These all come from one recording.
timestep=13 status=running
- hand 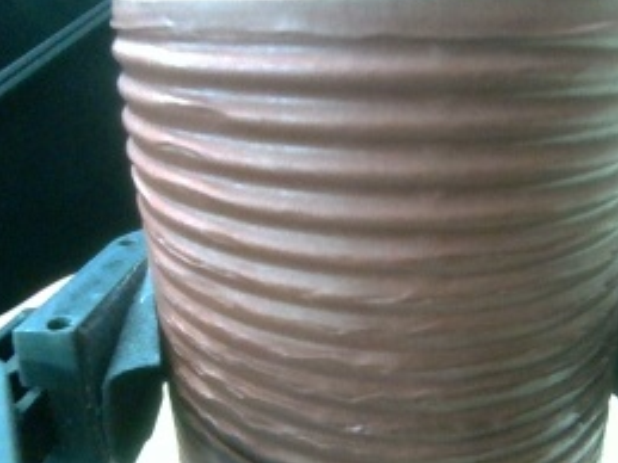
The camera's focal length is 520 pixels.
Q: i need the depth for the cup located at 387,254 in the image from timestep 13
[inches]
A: 2.1 inches
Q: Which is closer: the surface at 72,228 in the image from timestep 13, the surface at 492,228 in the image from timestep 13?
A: the surface at 492,228 in the image from timestep 13
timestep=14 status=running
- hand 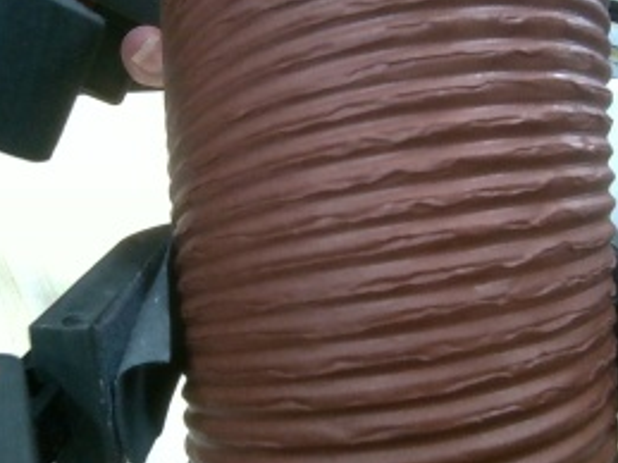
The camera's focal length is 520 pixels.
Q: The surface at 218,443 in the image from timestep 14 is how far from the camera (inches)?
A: 2.6 inches
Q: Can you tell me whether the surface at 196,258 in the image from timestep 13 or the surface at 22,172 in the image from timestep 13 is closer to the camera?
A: the surface at 196,258 in the image from timestep 13
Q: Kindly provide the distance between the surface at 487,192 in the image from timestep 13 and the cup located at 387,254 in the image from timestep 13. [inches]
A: 0.5 inches
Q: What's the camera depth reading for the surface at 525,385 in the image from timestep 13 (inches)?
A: 2.4 inches
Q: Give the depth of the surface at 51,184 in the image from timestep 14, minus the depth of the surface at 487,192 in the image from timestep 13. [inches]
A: 13.0 inches
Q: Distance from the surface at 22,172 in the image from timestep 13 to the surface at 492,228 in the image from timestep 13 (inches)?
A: 59.5 inches
